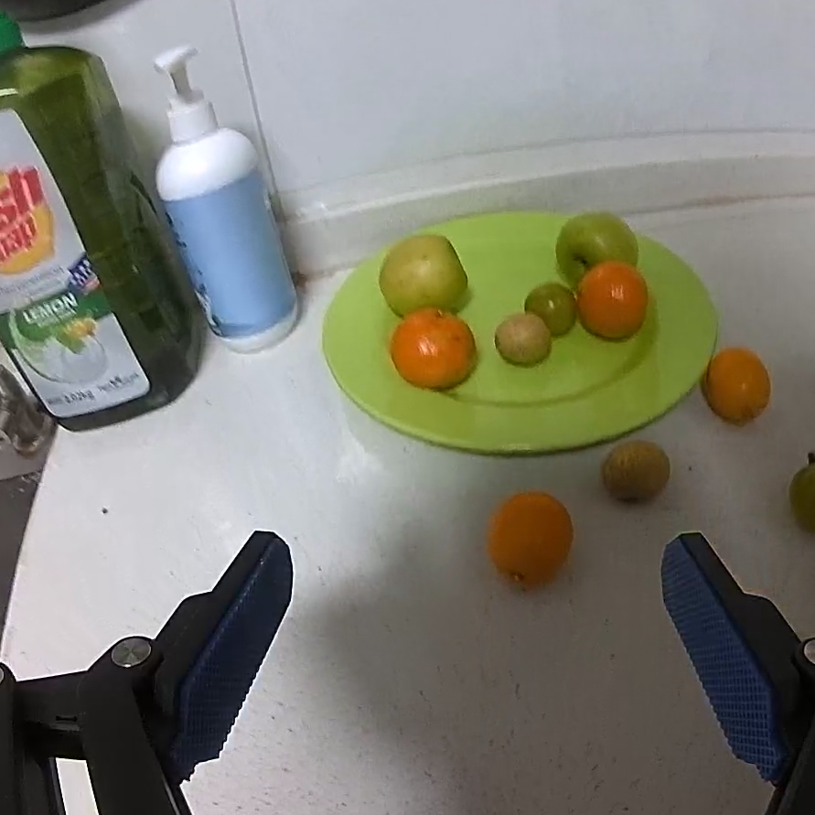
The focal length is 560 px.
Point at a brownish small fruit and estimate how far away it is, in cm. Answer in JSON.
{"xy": [635, 471], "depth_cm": 22.0}
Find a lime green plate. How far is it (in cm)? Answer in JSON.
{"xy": [685, 355], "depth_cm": 27.2}
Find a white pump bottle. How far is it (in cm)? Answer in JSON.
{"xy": [223, 227], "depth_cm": 27.1}
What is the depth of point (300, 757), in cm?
16.0
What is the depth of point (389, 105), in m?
0.341
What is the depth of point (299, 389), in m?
0.305
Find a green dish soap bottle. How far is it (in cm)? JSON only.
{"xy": [54, 236], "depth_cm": 21.1}
